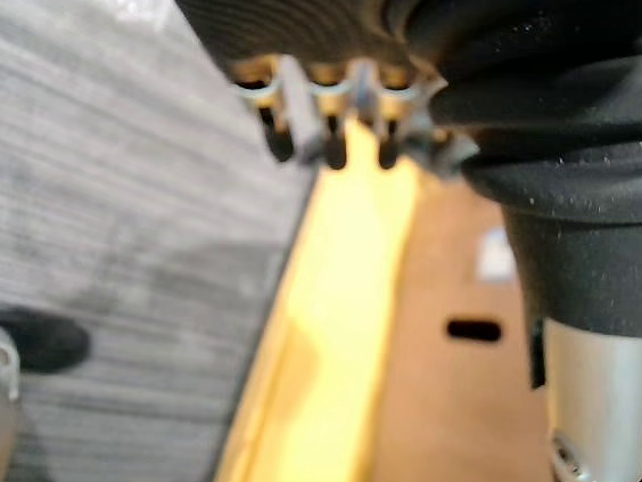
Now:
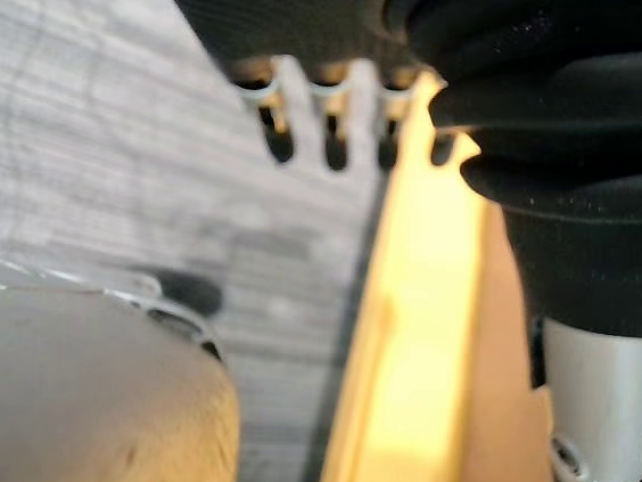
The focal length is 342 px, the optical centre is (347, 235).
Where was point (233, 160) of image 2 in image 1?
[126, 183]
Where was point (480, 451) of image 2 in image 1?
out of view
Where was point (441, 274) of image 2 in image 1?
[345, 325]
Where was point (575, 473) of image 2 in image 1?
on the gripper
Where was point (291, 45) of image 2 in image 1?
on the gripper
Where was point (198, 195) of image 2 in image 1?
[74, 220]
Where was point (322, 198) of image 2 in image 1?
[232, 232]
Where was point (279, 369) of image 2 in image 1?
[158, 430]
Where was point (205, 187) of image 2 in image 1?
[84, 212]
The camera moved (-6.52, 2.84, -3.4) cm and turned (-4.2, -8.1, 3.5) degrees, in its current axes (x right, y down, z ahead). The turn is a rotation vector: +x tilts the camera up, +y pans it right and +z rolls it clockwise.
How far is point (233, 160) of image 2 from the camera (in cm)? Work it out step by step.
In image 1: (126, 183)
Lens distortion: small
With the camera's turn undone = (126, 183) rotated by (4.2, 8.1, -3.5) degrees = (184, 173)
Shift in x = 184 - 233 = -49 px
Pixels from centre = 184 - 347 = -163 px
Depth = (focal length · move right - pixels from centre · move ahead) / shift = (342 · (-6.52) - (-163) · (-3.4)) / (-49) = (-2229.84 - 554.2) / (-49) = -2784.04 / (-49) = 56.8 cm
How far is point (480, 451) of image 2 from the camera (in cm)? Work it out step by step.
In image 1: out of view, so can't triangulate
Depth ≈ 44.0 cm
